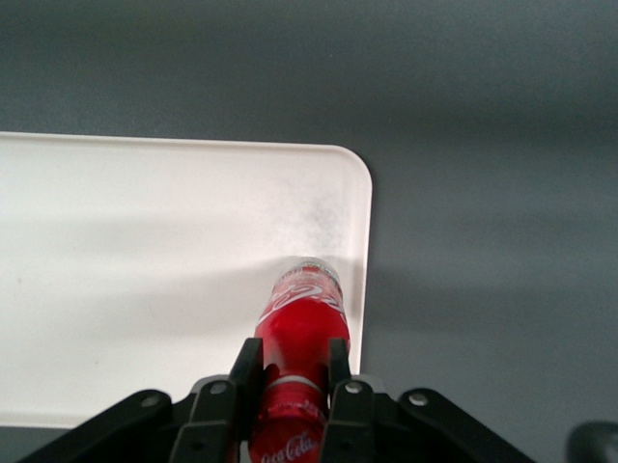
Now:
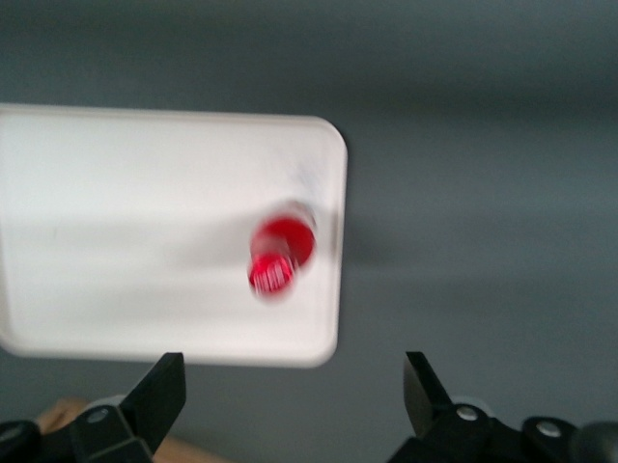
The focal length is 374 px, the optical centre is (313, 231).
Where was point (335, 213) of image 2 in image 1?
[358, 265]
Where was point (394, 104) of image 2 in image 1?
[430, 126]
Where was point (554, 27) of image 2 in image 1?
out of view
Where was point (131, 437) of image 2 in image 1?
on the gripper
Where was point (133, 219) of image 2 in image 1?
[114, 272]
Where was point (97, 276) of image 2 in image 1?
[71, 341]
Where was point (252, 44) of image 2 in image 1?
[254, 58]
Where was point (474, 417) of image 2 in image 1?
on the gripper
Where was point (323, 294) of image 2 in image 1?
hidden
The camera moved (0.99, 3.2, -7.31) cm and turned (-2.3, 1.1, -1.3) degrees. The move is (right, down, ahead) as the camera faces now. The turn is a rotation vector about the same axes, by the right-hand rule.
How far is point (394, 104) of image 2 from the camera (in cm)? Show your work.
Match in image 1: (430, 126)
Lens distortion: small
Without the rotation = (430, 126) rotated by (2.3, -1.1, 1.3) degrees = (426, 113)
Shift in x = 426 - 394 = 32 px
Pixels from centre = 426 - 313 = 113 px
Depth = (focal length * move right - pixels from centre * move ahead) / shift = (374 * 0.99 - 113 * (-7.31)) / 32 = (370.26 - (-826.03)) / 32 = 1196.29 / 32 = 37.4 cm
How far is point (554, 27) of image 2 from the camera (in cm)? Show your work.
Match in image 1: out of view, so can't triangulate
Estimated depth ~ 36.4 cm
